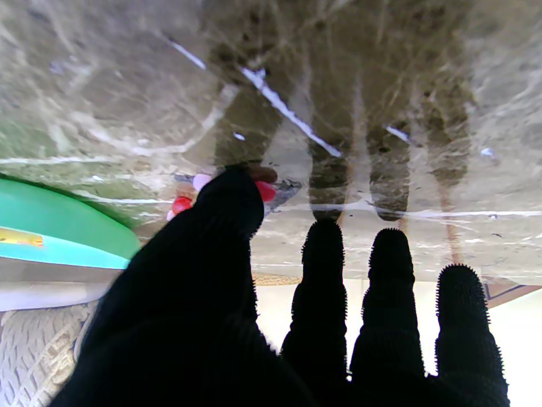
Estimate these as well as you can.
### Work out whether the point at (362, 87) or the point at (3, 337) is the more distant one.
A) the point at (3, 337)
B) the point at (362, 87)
A

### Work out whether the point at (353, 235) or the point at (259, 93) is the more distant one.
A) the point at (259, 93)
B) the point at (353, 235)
B

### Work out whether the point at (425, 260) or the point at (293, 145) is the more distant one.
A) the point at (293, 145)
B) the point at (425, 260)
B

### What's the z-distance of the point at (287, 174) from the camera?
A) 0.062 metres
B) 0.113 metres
B

